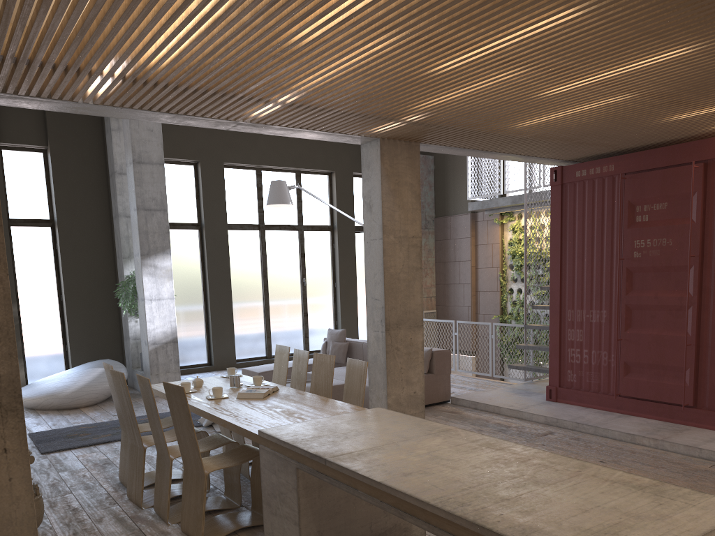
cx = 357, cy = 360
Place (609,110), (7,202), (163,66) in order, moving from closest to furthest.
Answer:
(163,66)
(609,110)
(7,202)

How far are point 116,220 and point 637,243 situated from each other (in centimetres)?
843

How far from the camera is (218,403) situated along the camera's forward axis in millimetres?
5153

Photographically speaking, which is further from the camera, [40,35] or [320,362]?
[320,362]

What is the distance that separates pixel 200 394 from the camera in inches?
220

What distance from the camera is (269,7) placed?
3062 mm

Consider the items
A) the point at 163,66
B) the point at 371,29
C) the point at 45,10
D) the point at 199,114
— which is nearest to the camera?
the point at 45,10

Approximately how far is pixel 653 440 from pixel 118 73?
592 cm

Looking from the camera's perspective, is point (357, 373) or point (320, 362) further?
point (320, 362)

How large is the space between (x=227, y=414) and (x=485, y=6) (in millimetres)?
3199

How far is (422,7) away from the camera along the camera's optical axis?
315cm

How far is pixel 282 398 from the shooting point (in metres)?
5.29

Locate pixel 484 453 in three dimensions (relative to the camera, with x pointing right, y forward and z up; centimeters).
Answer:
(70, 338, -51)

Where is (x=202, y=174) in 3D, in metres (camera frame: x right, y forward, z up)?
(-3.11, 12.31, 3.74)

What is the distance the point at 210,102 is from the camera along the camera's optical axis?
187 inches

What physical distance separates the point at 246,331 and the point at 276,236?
2.22m

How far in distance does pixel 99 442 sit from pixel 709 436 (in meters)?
6.85

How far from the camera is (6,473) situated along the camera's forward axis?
2.57 metres

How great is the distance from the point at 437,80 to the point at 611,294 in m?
4.22

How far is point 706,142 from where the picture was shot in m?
6.38

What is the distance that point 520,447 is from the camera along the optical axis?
11.4ft

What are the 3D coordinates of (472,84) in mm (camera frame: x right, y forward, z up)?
(834, 4447, 2006)

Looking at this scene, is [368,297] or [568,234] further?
[568,234]
